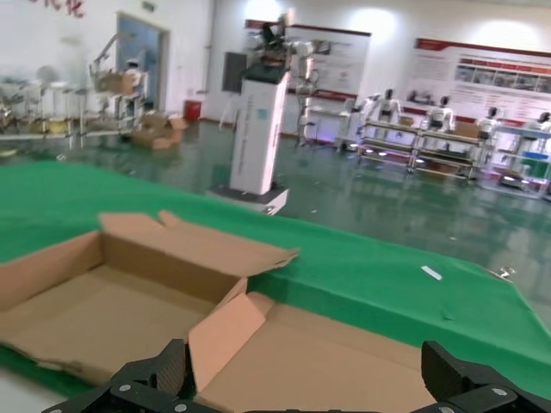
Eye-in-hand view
the spot at pixel 245,290 to the spot at pixel 420,126 straight line (feet) ... 19.2
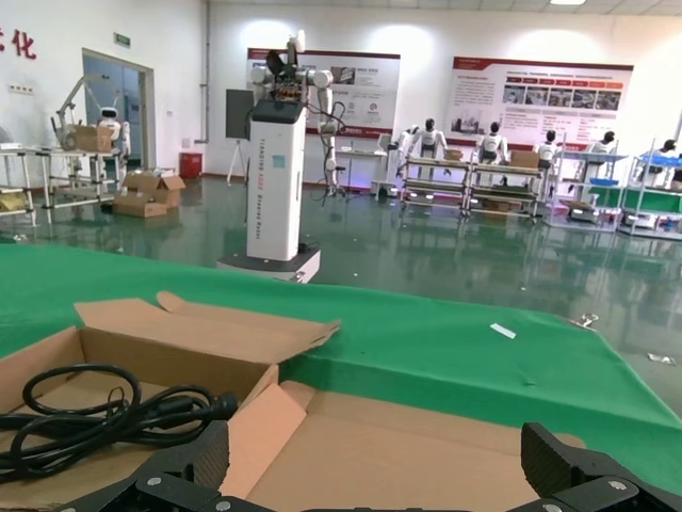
the spot at pixel 617,400 to the spot at pixel 342,233 straight line (feet) ... 13.1
